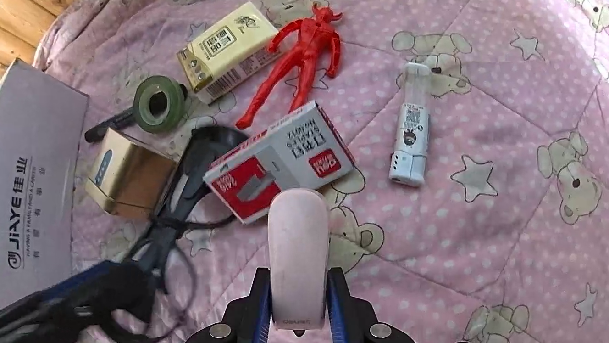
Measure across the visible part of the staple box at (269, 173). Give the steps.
Physical span ≈ 7.3 cm
Edges: (224, 202), (337, 132)
Span in the image = √((337 - 224)² + (202 - 132)²) = 133 px
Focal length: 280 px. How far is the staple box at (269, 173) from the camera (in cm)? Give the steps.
Depth = focal length · physical span / span in the image = 280 · 7.3 / 133 = 15.4 cm
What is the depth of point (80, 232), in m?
0.227
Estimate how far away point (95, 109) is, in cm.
25.3
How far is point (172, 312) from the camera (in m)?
0.180
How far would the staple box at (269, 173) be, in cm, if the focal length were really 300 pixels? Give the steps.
Depth = focal length · physical span / span in the image = 300 · 7.3 / 133 = 16.5 cm
